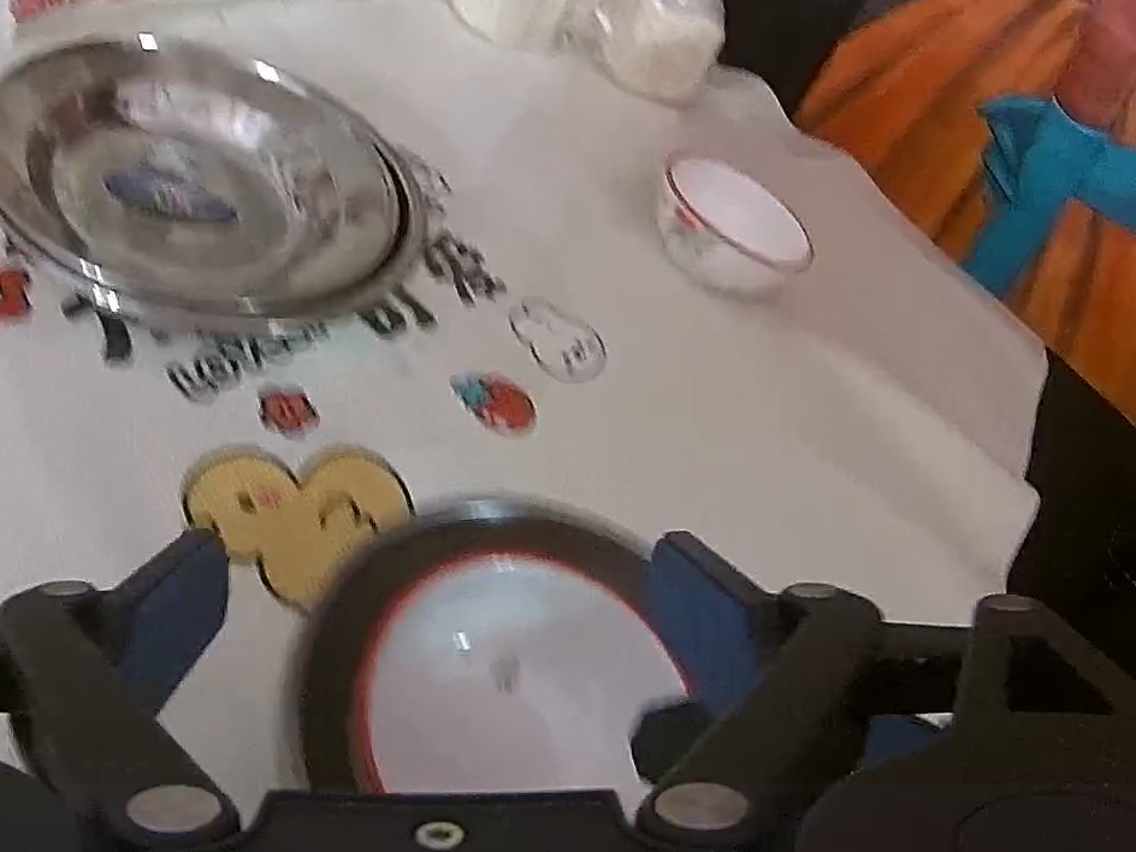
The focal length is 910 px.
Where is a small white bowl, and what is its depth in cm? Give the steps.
Position in the image: (700, 190)
Edge pixels: (660, 184), (791, 276)
Span in pixels = sqrt((791 - 660)**2 + (276 - 184)**2) = 160 px
Actual span ~ 7.8 cm
Depth = focal length * actual span / span in pixels = 910 * 7.8 / 160 = 44.4 cm
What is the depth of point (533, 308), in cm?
37.4
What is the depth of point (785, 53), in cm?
89.0
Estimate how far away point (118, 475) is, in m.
0.244
